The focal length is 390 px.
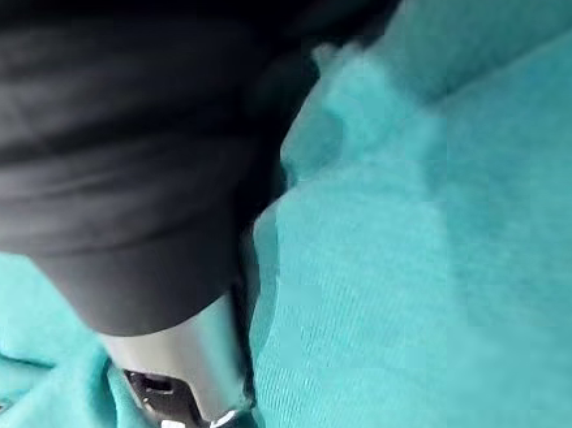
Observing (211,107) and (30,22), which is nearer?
(30,22)

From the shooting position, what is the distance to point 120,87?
7.0 cm

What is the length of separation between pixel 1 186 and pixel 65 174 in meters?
0.014

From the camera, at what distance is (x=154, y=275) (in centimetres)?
9.3

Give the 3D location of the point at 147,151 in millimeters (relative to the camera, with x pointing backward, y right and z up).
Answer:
(-80, -28, 13)

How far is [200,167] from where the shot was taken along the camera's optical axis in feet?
0.295

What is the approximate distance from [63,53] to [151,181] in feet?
0.094

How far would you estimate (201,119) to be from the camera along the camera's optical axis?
0.086 metres

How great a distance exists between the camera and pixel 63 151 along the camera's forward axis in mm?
71

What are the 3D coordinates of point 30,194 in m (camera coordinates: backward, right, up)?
(-0.076, -0.050, 0.004)

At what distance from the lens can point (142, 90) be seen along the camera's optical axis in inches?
2.98

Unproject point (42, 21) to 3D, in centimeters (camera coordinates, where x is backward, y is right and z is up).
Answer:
(-6.1, -3.7, 2.9)

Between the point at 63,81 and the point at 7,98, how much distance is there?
0.40 inches

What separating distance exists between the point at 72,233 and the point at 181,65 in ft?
0.141

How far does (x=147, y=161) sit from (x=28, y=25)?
29 mm

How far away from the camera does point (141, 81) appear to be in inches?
3.03

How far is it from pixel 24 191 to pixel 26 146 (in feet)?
0.038

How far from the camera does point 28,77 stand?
0.207ft

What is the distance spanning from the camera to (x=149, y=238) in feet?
0.293

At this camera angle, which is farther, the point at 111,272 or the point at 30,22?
the point at 111,272
